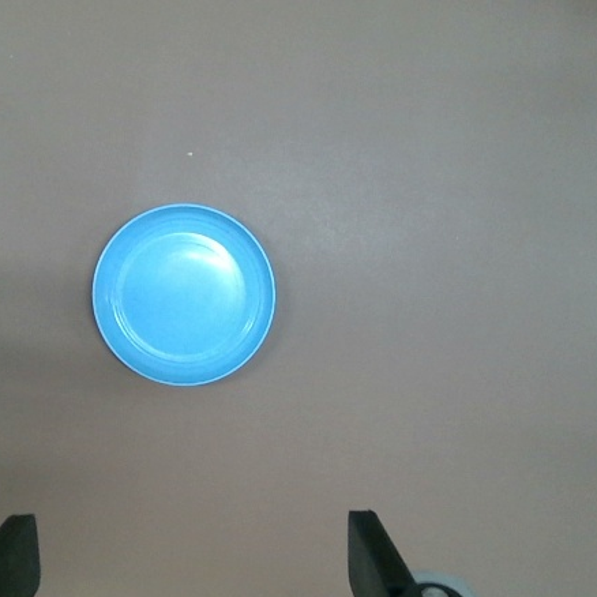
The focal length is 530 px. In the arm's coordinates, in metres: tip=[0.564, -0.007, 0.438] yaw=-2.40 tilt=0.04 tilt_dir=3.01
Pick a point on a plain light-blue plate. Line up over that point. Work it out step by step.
Plain light-blue plate: pixel (184, 289)
Spot straight below the gripper: (204, 325)
Error right in the image ≈ -0.022 m
Error up in the image ≈ 0.040 m
Image right, in the arm's axes = (cos(yaw), sin(yaw)) = (cos(-2.40), sin(-2.40)) = (-0.737, -0.675)
Image up, in the arm's axes = (-sin(yaw), cos(yaw)) = (0.675, -0.737)
Move = error right · image right + error up · image up = -0.022 · (-0.737, -0.675) + 0.040 · (0.675, -0.737) = (0.043, -0.015) m
New position = tip + move = (0.564, -0.007) + (0.043, -0.015) = (0.607, -0.022) m
Distance to move = √(0.043² + (-0.015)²) = 0.046 m
Lined up to begin with (within 0.02 m)? 0.046 ≥ 0.02, so no
